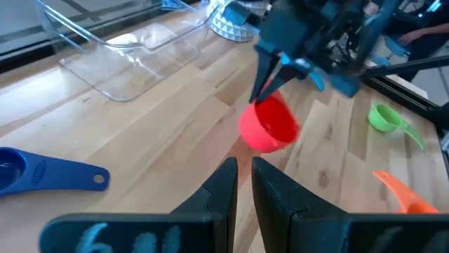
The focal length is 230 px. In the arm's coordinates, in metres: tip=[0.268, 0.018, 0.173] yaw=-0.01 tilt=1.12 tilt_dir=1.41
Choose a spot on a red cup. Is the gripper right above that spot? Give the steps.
Red cup: at (270, 120)
Where the gripper would land: below the picture
Gap right in the picture: about 0.100 m
Gap up in the picture: about 0.184 m
Picture right, in the arm's axes = (cos(yaw), sin(yaw)) = (cos(-0.01), sin(-0.01)) = (1.000, -0.010)
Picture up, in the arm's axes = (-sin(yaw), cos(yaw)) = (0.010, 1.000)
Move = gap right * picture right + gap up * picture up = 0.100 * (1.000, -0.010) + 0.184 * (0.010, 1.000) = (0.102, 0.183) m
Target = tip + move = (0.268, 0.018) + (0.102, 0.183) = (0.370, 0.201) m
Distance to move = sqrt(0.102^2 + 0.183^2) = 0.210 m
Lined up (within 0.02 m)? 0.210 >= 0.02, so no
